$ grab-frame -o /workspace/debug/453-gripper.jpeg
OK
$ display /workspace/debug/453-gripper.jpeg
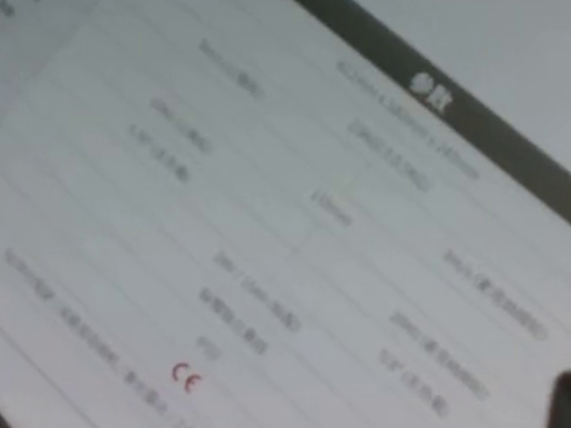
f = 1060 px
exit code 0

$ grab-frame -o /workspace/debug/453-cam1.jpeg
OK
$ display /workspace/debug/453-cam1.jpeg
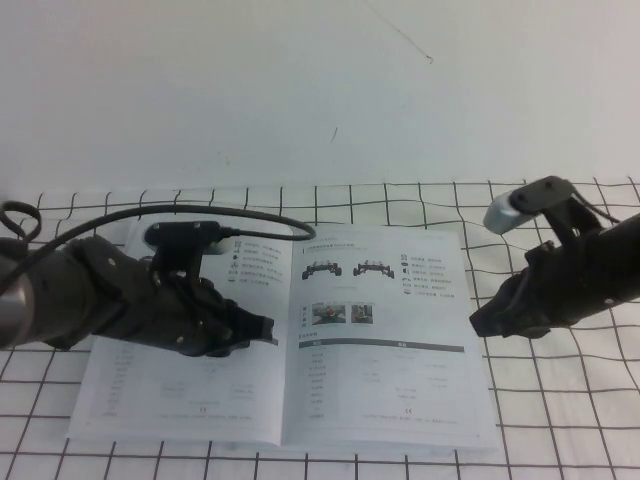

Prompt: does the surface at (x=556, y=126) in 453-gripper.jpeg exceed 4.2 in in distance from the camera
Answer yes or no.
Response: yes

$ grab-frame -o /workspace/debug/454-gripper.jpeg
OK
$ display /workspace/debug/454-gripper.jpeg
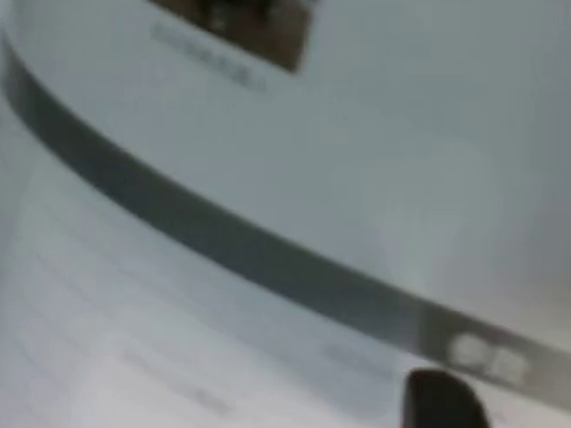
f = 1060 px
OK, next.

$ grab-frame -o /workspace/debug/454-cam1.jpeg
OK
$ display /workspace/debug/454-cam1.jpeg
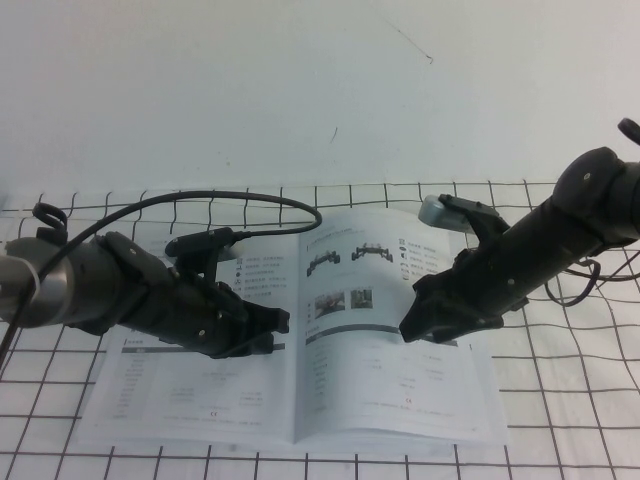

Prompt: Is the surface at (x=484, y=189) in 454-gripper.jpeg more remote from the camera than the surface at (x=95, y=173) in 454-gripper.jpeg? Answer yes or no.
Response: no

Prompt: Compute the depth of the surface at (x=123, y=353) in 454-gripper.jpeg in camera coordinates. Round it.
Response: 6 in

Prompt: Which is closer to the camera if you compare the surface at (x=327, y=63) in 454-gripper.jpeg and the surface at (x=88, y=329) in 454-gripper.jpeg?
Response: the surface at (x=327, y=63) in 454-gripper.jpeg

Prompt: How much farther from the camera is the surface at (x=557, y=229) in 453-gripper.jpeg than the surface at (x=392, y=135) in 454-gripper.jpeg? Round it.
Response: 3 in

